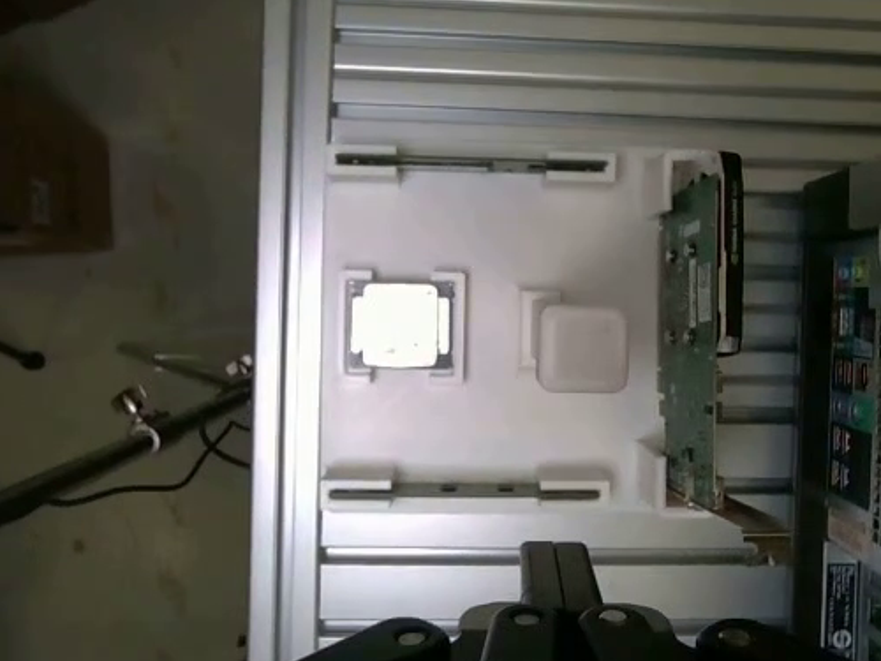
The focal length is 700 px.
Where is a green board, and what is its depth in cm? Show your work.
Location: (689, 240)
Edge pixels: (689, 186), (691, 501)
Apparent size = sqrt((691 - 689)**2 + (501 - 186)**2) = 315 px
Real size ~ 14.5 cm
Distance from the camera = focal length * real size / apparent size = 700 * 14.5 / 315 = 32.2 cm
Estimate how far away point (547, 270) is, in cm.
36.3
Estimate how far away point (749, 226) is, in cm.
37.8
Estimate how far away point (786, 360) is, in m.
0.380
